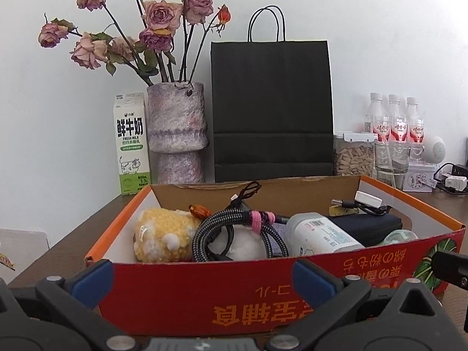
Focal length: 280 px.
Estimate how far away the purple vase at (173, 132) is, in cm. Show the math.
Physical size: about 13.0 cm
Edge pixels: (147, 135), (206, 130)
Size in the image = sqrt((206 - 147)^2 + (135 - 130)^2) = 59 px
Depth = focal length * physical size / size in the image = 280 * 13.0 / 59 = 61.7 cm
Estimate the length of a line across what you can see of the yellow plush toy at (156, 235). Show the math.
Physical size: about 5.4 cm
Edge pixels: (134, 235), (193, 236)
Size in the image = sqrt((193 - 134)^2 + (236 - 235)^2) = 59 px
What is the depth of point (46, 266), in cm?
31.7
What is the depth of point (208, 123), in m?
0.624
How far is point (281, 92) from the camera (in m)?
0.542
